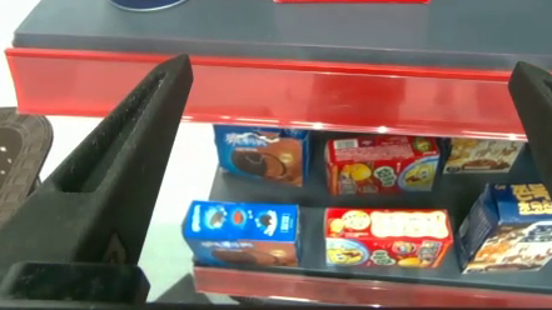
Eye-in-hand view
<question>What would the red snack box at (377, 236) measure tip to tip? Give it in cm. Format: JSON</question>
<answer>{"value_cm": 14.7}</answer>
